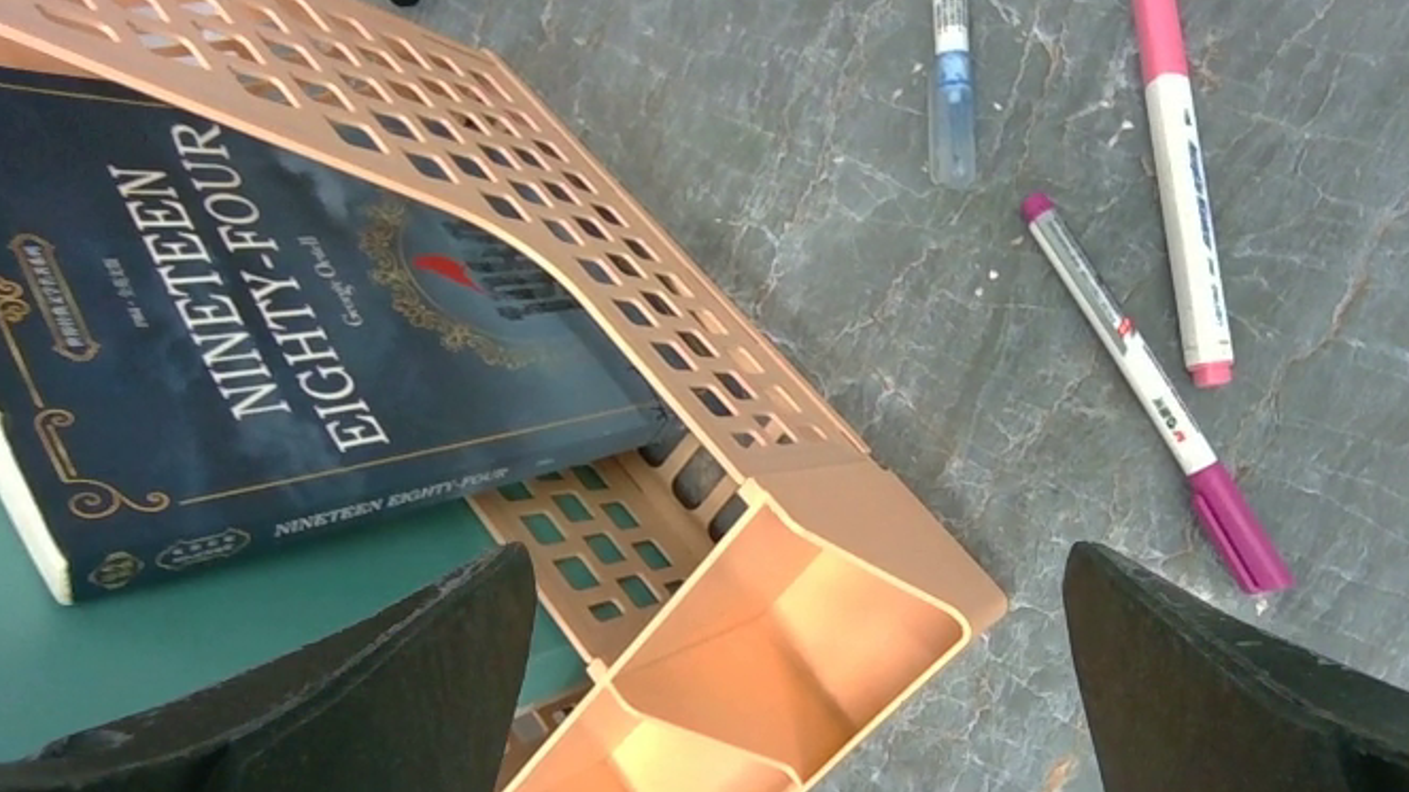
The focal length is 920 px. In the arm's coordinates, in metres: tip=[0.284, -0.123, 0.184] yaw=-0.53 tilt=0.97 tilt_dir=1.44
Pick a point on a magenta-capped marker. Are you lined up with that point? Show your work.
Magenta-capped marker: at (1223, 512)
Spot straight below the gripper: (1063, 498)
Offset right in the picture ~ 0.049 m
Offset up in the picture ~ -0.003 m
Picture right, in the arm's axes = (cos(yaw), sin(yaw)) = (cos(-0.53), sin(-0.53)) = (0.863, -0.506)
Picture up, in the arm's axes = (-sin(yaw), cos(yaw)) = (0.506, 0.863)
Move = offset right * picture right + offset up * picture up = 0.049 * (0.863, -0.506) + (-0.003) * (0.506, 0.863) = (0.041, -0.027) m
Goal = tip + move = (0.284, -0.123) + (0.041, -0.027) = (0.325, -0.150) m
Length of the move = sqrt(0.041**2 + (-0.027)**2) = 0.049 m
Lined up (within 0.02 m)? 0.049 >= 0.02, so no
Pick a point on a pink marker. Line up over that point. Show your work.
Pink marker: at (1203, 325)
Spot straight below the gripper: (1063, 498)
Offset right in the picture ~ 0.045 m
Offset up in the picture ~ 0.052 m
Picture right, in the arm's axes = (cos(yaw), sin(yaw)) = (cos(-0.53), sin(-0.53)) = (0.863, -0.506)
Picture up, in the arm's axes = (-sin(yaw), cos(yaw)) = (0.506, 0.863)
Move = offset right * picture right + offset up * picture up = 0.045 * (0.863, -0.506) + 0.052 * (0.506, 0.863) = (0.065, 0.022) m
Goal = tip + move = (0.284, -0.123) + (0.065, 0.022) = (0.349, -0.101) m
Length of the move = sqrt(0.065**2 + 0.022**2) = 0.069 m
Lined up before moving (within 0.02 m)? 0.069 >= 0.02, so no
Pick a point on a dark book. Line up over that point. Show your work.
Dark book: at (260, 362)
Spot straight below the gripper: (1063, 498)
Offset right in the picture ~ -0.168 m
Offset up in the picture ~ 0.042 m
Picture right, in the arm's axes = (cos(yaw), sin(yaw)) = (cos(-0.53), sin(-0.53)) = (0.863, -0.506)
Picture up, in the arm's axes = (-sin(yaw), cos(yaw)) = (0.506, 0.863)
Move = offset right * picture right + offset up * picture up = -0.168 * (0.863, -0.506) + 0.042 * (0.506, 0.863) = (-0.124, 0.121) m
Goal = tip + move = (0.284, -0.123) + (-0.124, 0.121) = (0.160, -0.002) m
Length of the move = sqrt((-0.124)**2 + 0.121**2) = 0.173 m
Lined up before moving (within 0.02 m)? 0.173 >= 0.02, so no
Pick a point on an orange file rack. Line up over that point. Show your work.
Orange file rack: at (740, 648)
Spot straight below the gripper: (1063, 498)
Offset right in the picture ~ -0.111 m
Offset up in the picture ~ -0.057 m
Picture right, in the arm's axes = (cos(yaw), sin(yaw)) = (cos(-0.53), sin(-0.53)) = (0.863, -0.506)
Picture up, in the arm's axes = (-sin(yaw), cos(yaw)) = (0.506, 0.863)
Move = offset right * picture right + offset up * picture up = -0.111 * (0.863, -0.506) + (-0.057) * (0.506, 0.863) = (-0.125, 0.007) m
Goal = tip + move = (0.284, -0.123) + (-0.125, 0.007) = (0.159, -0.116) m
Length of the move = sqrt((-0.125)**2 + 0.007**2) = 0.125 m
Lined up before moving (within 0.02 m)? 0.125 >= 0.02, so no
